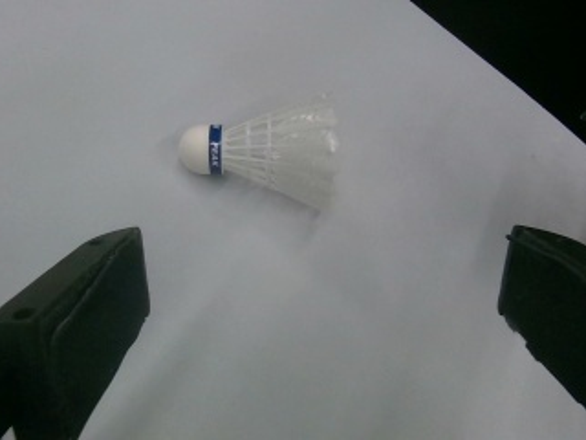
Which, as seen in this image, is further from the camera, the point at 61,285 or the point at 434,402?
the point at 434,402

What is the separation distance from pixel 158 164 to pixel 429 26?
31.3cm

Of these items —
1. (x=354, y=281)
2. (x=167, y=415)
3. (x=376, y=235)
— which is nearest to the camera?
(x=167, y=415)

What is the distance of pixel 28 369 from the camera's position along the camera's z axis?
5.9 cm

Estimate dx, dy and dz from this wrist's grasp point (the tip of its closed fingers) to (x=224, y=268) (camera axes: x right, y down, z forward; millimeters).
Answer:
(-41, 16, 81)

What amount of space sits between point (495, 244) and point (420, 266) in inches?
2.82

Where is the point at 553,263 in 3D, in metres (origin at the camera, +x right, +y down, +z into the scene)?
(0.048, 0.008, 0.073)

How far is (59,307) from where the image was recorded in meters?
0.064

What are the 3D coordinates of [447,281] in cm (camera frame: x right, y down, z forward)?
(9.5, 3.8, 24.5)

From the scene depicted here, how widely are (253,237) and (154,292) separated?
5.7 cm

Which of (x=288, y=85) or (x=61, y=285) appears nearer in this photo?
(x=61, y=285)

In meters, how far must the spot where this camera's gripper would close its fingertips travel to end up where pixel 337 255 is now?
0.112

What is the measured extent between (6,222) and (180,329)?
8.8cm

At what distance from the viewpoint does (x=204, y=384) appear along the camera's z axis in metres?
0.168

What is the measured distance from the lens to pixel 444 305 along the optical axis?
23.5cm

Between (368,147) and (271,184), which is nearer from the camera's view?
(271,184)

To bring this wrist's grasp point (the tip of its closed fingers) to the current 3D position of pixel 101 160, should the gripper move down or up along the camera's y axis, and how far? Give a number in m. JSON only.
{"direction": "up", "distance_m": 0.037}

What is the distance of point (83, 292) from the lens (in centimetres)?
7.0

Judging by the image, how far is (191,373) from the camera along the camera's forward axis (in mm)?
168

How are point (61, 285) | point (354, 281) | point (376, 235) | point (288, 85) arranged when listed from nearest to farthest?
point (61, 285) < point (354, 281) < point (376, 235) < point (288, 85)

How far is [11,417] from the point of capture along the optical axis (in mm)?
61

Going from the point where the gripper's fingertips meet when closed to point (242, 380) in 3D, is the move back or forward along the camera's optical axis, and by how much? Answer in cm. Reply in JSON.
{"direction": "forward", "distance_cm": 6.1}

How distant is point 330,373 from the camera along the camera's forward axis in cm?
19.1

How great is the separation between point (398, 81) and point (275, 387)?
0.837 ft

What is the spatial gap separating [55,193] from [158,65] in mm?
104

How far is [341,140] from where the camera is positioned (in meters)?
0.268

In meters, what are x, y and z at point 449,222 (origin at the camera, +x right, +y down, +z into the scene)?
(0.105, 0.002, 0.270)
